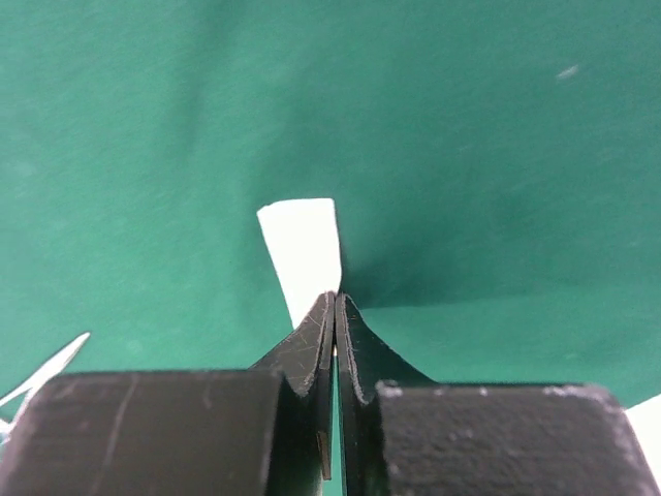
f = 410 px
<question>What's the 3D distance point (328,66) to point (24,192)?
A: 77.5cm
B: 41.3cm
C: 11.7cm
D: 22.0cm</question>
<answer>C</answer>
<question>Report the depth value at point (383,71).
A: 5.3cm
B: 10.5cm
C: 2.7cm
D: 20.8cm</question>
<answer>B</answer>
<question>Would point (328,66) be more than 20cm from the camera in this shot?
A: No
B: Yes</question>
<answer>A</answer>
<question>Point (553,141) — depth?
A: 2.6cm
B: 10.9cm
C: 22.3cm
D: 5.4cm</question>
<answer>B</answer>
<question>Taking 5cm as the threshold, is point (302,85) beyond it from the camera?
A: No
B: Yes</question>
<answer>B</answer>
